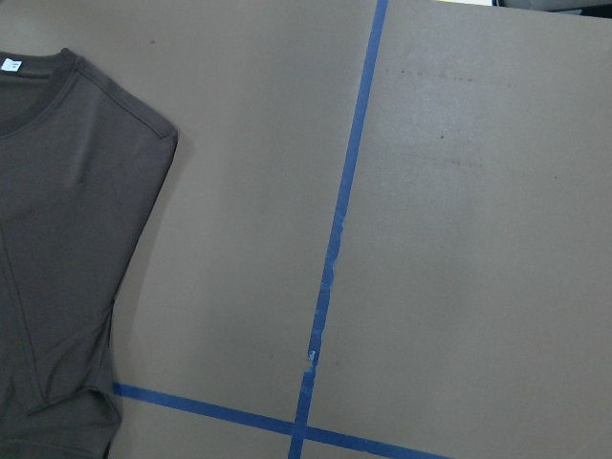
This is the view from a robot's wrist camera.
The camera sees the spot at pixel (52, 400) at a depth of 37.0 centimeters.
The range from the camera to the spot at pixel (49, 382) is 37.4 centimeters.
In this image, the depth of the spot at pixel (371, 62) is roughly 41.2 centimeters.
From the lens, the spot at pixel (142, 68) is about 43.3 centimeters away.
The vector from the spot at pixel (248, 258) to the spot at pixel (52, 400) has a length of 20.2 centimeters.
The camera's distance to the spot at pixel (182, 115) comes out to 41.9 centimeters.
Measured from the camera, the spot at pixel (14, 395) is 37.7 centimeters away.
